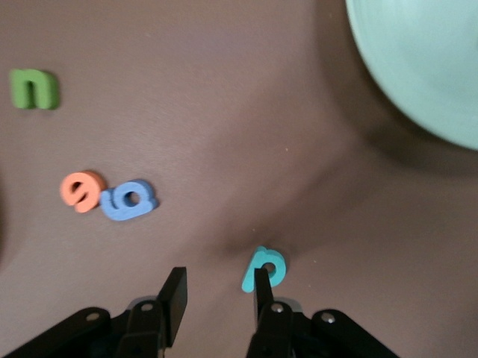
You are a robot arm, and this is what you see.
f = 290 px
Work out how much the end effector should move sideways and vertically to point at the green plate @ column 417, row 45. [mm]
=> right by 117 mm, up by 139 mm
Forward distance along the approach axis, fingertips to the green plate (mm)?
=> around 23 mm
